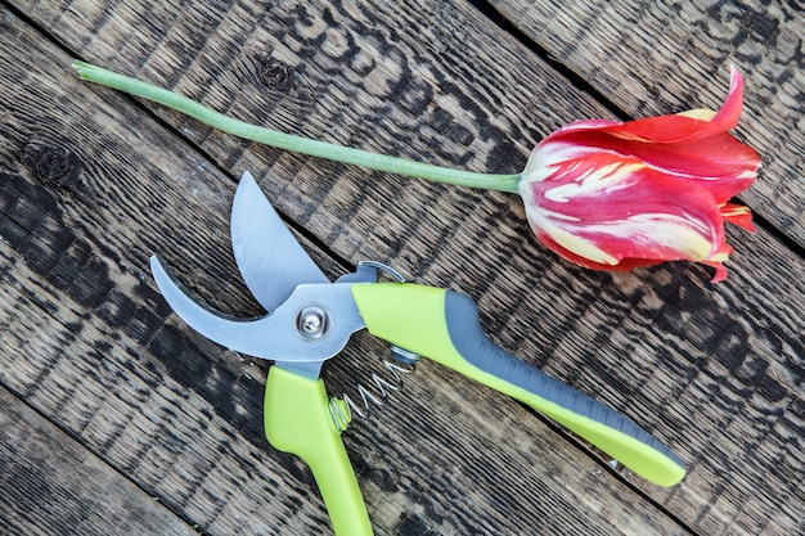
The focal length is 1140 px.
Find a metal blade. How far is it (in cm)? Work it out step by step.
Pixel: (274, 324)
Endpoints: (166, 301), (361, 327)
Size in pixels = √((361 − 166)² + (327 − 301)²) = 197 px
True size ≈ 6.8 cm
Depth = focal length × true size ÷ size in pixels = 1140 × 6.8 ÷ 197 = 39.4 cm
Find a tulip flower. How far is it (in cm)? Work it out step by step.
Pixel: (578, 179)
Endpoints: (79, 71), (747, 210)
Size in pixels = √((747 − 79)² + (210 − 71)²) = 682 px
True size ≈ 21.6 cm
Depth = focal length × true size ÷ size in pixels = 1140 × 21.6 ÷ 682 = 36.1 cm
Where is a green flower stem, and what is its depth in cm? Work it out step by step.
Pixel: (289, 138)
Endpoints: (73, 64), (513, 192)
Size in pixels = √((513 − 73)² + (192 − 64)²) = 458 px
True size ≈ 15.8 cm
Depth = focal length × true size ÷ size in pixels = 1140 × 15.8 ÷ 458 = 39.3 cm
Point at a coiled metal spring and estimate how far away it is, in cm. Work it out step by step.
Pixel: (374, 390)
Endpoints: (334, 423), (417, 355)
Size in pixels = √((417 − 334)² + (423 − 355)²) = 107 px
True size ≈ 3.9 cm
Depth = focal length × true size ÷ size in pixels = 1140 × 3.9 ÷ 107 = 41.6 cm
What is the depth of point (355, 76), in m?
0.410
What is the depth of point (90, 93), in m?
0.410
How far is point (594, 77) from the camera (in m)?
0.412
